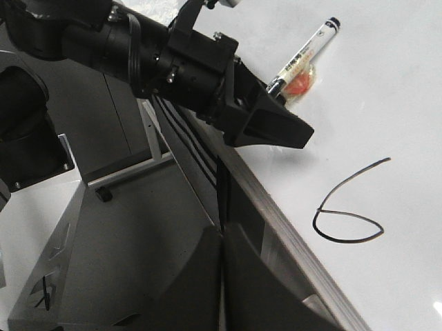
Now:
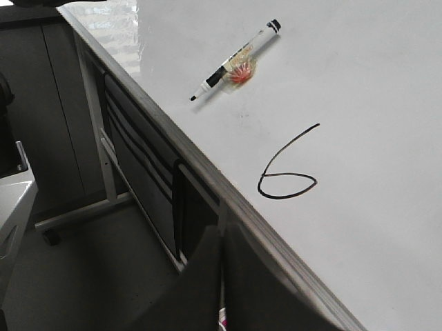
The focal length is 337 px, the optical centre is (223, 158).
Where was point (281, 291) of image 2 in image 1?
on the gripper
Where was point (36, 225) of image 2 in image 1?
[89, 184]
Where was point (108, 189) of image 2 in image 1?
[152, 149]
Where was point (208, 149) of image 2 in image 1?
[256, 168]
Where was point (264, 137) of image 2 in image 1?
[321, 164]
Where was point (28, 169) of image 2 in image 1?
[75, 166]
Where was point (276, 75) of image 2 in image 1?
[338, 86]
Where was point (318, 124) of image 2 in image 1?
[389, 158]
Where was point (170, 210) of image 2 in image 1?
[214, 194]
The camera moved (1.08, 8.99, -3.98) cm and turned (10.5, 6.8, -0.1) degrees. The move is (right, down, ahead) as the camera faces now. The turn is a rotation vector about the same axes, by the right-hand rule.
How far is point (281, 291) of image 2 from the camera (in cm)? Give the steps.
Match in image 1: it moves with the camera, so can't triangulate
Depth by eye ≈ 8.0 cm
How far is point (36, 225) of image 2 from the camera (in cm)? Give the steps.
Match in image 1: (89, 184)
Lens distortion: small
Corrected for the turn = (89, 184) rotated by (-10.5, -6.8, 0.1) degrees = (35, 251)
Parallax in y = 251 - 225 = 26 px
Pixels from centre = 251 - 158 = 93 px
Depth = (focal length · move down - pixels from centre · move ahead) / parallax = (337 · 8.99 - 93 · (-3.98)) / 26 = (3029.63 - (-370.14)) / 26 = 3399.77 / 26 = 130.8 cm
